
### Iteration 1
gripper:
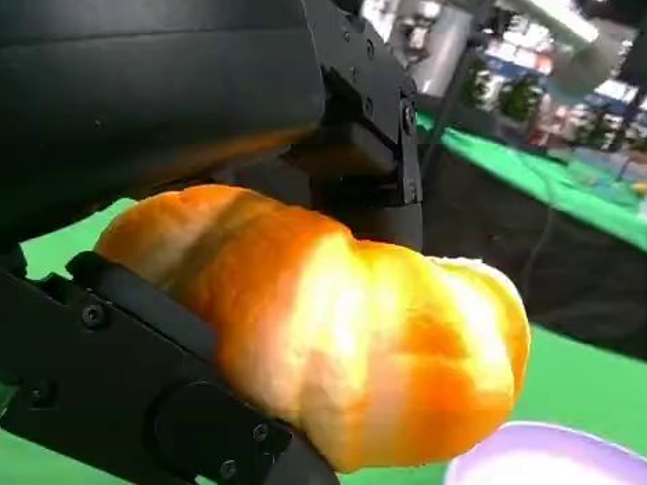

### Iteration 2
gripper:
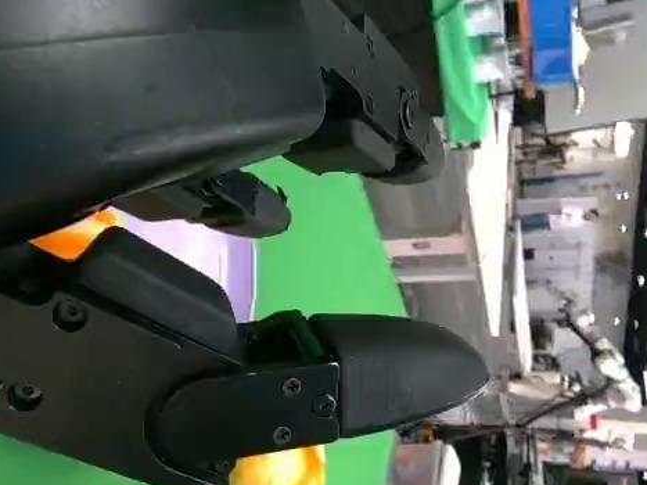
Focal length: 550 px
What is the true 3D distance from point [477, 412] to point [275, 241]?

About 259.1 centimeters, straight-line.

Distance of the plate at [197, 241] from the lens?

Roughly 35.4 centimeters from the viewpoint.

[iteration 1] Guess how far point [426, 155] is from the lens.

94.8 centimeters from the camera.

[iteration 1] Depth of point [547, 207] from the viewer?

92.8 centimeters from the camera.

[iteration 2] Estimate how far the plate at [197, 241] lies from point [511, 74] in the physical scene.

Estimated: 91.5 centimeters.

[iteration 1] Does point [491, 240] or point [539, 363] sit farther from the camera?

point [491, 240]

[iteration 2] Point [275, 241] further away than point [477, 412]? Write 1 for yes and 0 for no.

0

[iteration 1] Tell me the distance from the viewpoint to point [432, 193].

Somewhere near 96.9 centimeters.

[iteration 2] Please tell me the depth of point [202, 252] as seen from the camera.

Point [202, 252] sits about 35.7 centimeters away.

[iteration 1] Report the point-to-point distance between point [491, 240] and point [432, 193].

Around 13.3 centimeters.

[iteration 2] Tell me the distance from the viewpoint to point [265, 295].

It's about 43.4 centimeters away.

